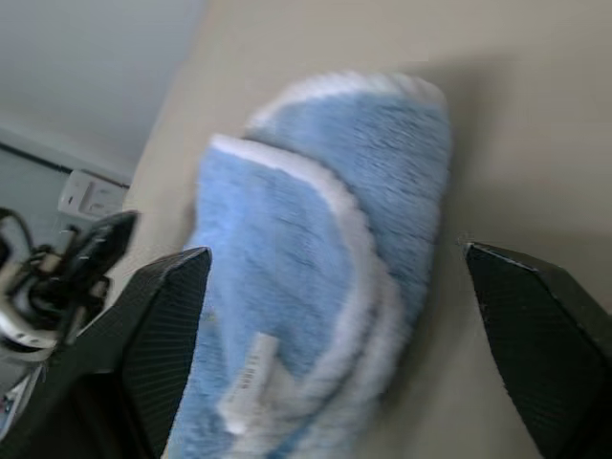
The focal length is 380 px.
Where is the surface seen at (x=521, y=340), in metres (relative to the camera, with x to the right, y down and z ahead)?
(0.044, 0.022, 0.075)

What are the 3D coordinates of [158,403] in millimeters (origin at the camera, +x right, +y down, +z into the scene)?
(-25, 31, 67)

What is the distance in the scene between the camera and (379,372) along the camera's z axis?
0.097 metres

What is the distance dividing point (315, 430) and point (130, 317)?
6.4 cm

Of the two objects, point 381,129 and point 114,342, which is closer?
point 114,342

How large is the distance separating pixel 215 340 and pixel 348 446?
0.065 meters

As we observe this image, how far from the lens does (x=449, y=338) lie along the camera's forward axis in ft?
0.313

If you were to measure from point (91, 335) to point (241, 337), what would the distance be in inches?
3.00

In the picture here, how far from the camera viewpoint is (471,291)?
9.6cm

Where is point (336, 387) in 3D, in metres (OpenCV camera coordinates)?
(0.009, 0.042, 0.099)

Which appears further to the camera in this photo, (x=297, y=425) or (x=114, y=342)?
(x=297, y=425)

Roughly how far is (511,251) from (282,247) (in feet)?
0.231

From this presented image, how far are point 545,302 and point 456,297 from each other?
0.032 meters

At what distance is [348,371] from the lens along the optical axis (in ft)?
0.322

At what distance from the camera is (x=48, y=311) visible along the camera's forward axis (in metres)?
0.256

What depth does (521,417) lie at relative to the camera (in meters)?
0.076

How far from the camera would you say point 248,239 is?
14.7 cm

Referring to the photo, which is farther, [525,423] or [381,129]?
[381,129]

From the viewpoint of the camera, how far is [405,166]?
10.2 cm

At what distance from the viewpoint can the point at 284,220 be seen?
13.3 centimetres

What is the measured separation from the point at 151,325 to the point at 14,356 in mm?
276
